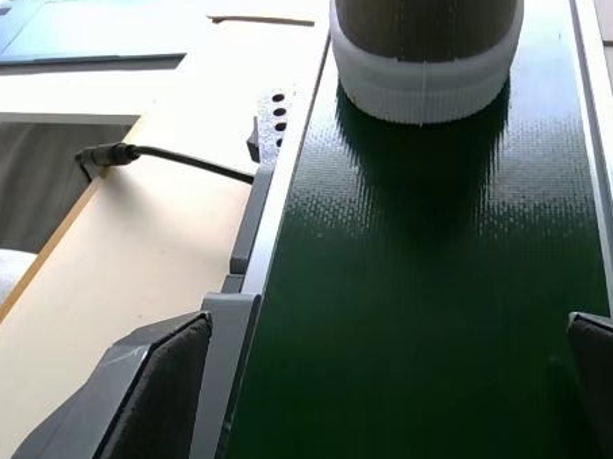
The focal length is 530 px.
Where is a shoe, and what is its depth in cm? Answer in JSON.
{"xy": [423, 47], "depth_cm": 13.1}
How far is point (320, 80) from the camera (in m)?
0.163
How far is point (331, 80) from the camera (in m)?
0.162
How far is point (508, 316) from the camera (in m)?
0.112
